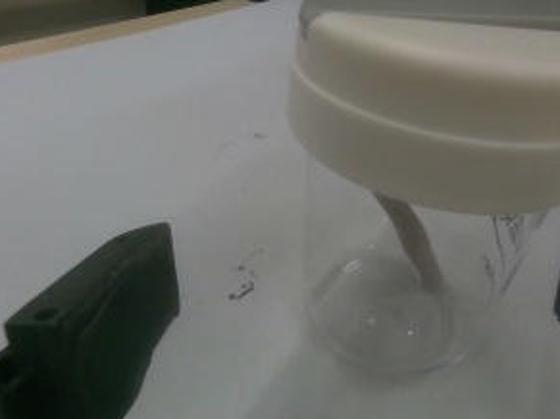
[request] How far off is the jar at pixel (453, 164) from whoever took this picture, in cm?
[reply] ~7.8 cm
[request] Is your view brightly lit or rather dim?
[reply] The view is rather dim, with muted, greyish light.
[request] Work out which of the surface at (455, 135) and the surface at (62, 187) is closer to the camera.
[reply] the surface at (455, 135)
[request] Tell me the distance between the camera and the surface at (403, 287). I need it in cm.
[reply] ~18.1 cm
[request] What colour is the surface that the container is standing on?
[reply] The surface is white, though it looks greyish in this light.
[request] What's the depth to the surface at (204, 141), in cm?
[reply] ~27.2 cm
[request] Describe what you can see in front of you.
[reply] A clear container with a cream-coloured lid stands on a pale surface, and a straw-like tube is visible inside it. A dark green gripper finger juts in at the lower left, and there are a few small dark marks on the surface.
